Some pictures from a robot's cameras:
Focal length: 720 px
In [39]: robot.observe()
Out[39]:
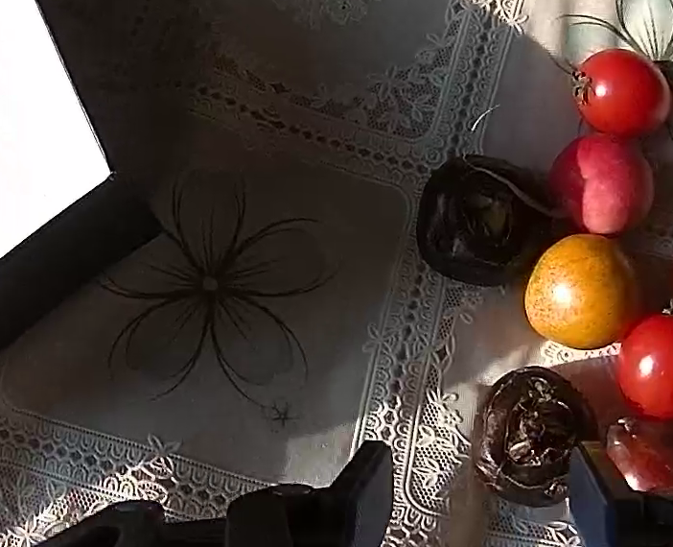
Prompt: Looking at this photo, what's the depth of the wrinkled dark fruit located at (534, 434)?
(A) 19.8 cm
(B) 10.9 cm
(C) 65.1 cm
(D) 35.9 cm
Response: A

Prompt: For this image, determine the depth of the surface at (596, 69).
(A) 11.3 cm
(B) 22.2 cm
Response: B

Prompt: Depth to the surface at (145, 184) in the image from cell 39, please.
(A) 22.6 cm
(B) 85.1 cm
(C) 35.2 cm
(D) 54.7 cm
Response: A

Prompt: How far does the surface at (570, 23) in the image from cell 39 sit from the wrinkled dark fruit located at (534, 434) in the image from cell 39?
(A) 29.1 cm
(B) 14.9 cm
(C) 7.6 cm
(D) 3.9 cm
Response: B

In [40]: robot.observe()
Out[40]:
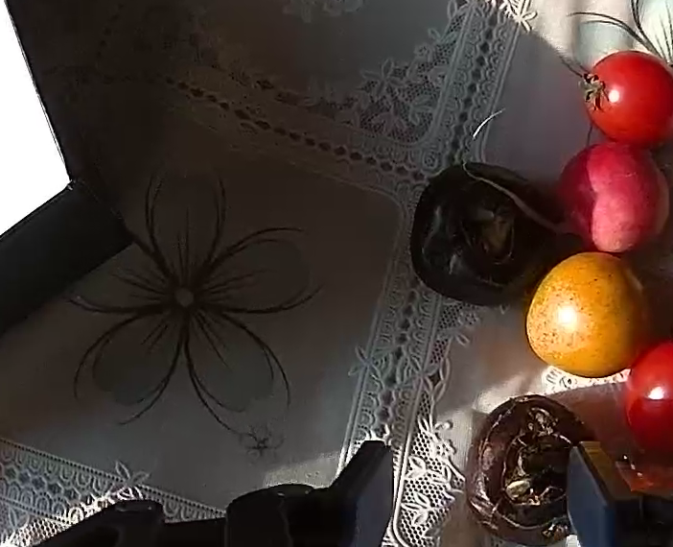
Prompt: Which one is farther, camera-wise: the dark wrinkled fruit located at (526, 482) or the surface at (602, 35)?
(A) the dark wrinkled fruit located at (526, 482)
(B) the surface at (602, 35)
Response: B

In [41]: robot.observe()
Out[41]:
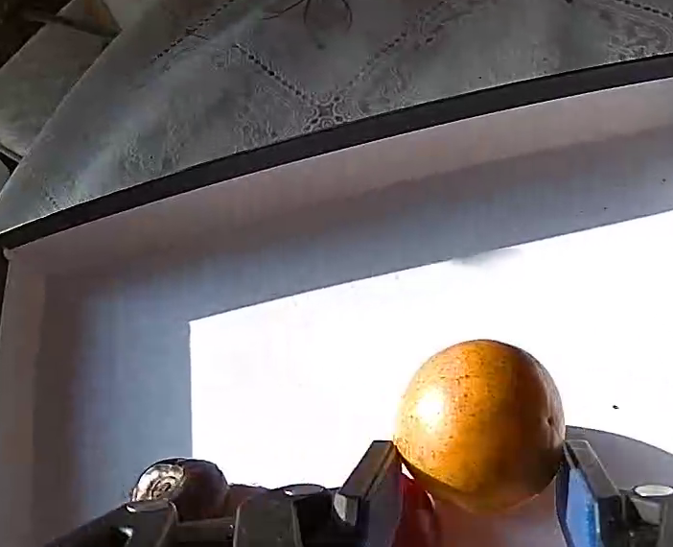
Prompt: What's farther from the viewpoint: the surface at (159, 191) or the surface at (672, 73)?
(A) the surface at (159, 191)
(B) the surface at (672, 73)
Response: A

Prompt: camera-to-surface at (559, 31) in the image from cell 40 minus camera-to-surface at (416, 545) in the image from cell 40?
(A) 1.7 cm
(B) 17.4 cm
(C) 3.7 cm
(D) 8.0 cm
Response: C

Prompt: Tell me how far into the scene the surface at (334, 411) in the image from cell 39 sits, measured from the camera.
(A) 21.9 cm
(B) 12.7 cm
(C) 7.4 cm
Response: A

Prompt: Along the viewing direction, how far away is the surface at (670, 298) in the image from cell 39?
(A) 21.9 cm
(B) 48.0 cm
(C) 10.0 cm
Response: A

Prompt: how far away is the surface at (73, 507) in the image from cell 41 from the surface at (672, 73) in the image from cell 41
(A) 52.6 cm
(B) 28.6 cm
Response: B

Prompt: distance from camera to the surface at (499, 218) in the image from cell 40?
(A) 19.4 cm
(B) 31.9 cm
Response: A

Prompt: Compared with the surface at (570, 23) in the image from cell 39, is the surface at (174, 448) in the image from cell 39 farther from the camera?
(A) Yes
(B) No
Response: B

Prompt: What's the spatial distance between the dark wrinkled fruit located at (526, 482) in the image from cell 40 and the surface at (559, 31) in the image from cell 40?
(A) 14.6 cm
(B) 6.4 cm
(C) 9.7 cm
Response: A

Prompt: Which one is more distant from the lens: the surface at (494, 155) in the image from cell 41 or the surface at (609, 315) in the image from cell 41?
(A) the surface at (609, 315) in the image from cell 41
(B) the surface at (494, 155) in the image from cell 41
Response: B

